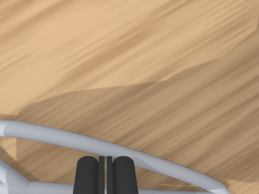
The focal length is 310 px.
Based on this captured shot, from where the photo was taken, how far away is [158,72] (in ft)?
0.45

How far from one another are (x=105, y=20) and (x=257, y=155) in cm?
11.3

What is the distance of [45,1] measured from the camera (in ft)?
0.37

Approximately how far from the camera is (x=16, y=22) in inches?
4.41

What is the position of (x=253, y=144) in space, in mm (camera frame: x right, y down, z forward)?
(65, 25, 171)

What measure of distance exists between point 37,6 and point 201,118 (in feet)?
0.30

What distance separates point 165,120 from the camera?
148 millimetres

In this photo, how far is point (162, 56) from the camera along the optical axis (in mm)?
136

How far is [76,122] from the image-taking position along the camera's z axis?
0.13 meters

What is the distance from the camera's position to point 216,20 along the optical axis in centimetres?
13.9

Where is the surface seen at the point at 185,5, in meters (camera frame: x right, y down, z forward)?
(0.024, -0.039, 0.132)

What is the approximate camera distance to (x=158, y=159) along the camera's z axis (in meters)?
0.15

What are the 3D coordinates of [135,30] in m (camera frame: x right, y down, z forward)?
(0.003, -0.028, 0.128)

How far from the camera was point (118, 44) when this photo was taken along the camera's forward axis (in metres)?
0.13
